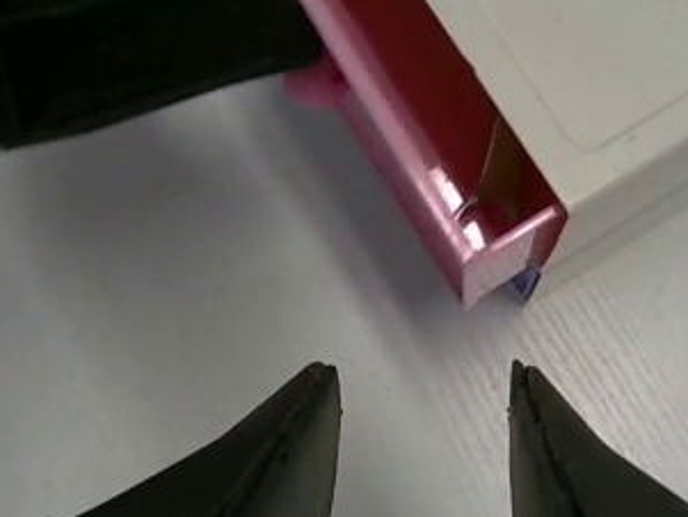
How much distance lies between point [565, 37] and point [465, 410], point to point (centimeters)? about 18 cm
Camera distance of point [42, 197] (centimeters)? about 38 cm
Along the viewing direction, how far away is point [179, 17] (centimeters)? about 20 cm
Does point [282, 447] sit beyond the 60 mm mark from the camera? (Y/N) Y
